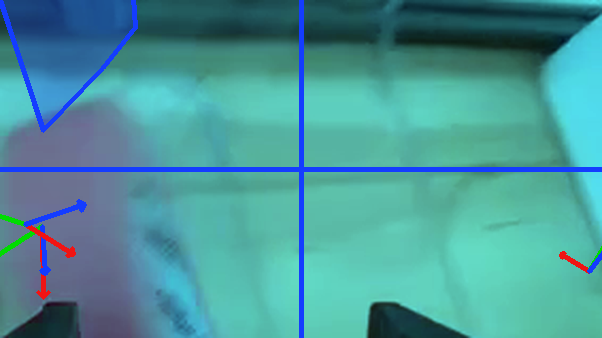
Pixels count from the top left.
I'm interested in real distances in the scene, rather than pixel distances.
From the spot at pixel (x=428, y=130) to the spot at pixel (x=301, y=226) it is 3.6 inches.
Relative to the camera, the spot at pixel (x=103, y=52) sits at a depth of 10.4 inches.
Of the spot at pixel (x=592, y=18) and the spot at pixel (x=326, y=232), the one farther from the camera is the spot at pixel (x=592, y=18).
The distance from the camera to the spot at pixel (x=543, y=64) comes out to 15.9 inches.
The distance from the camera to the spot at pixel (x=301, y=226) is 11.2 inches.
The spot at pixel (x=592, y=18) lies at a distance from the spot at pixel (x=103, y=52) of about 10.7 inches.
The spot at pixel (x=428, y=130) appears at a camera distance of 13.5 inches.
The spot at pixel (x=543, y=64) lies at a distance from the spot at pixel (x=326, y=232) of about 7.2 inches.
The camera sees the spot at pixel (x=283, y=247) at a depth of 10.9 inches.
